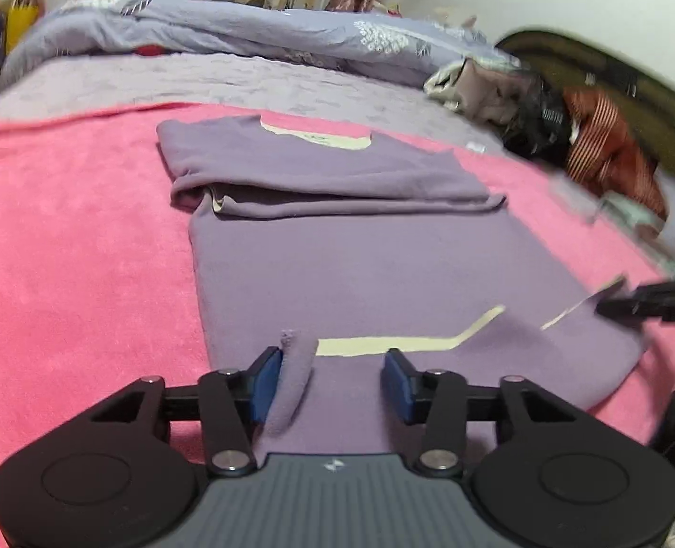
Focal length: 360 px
Q: Compute the depth of the spot at (93,229) in camera coordinates.
A: about 197 millimeters
Q: Work out how far the spot at (386,178) is from the camera's viewpoint.
A: about 321 millimeters
Q: Work out how far the spot at (288,27) is from the camera's viewpoint.
A: about 826 millimeters
Q: Report the point-to-point distance between the spot at (36,284) and the spot at (129,142).
A: about 218 millimeters
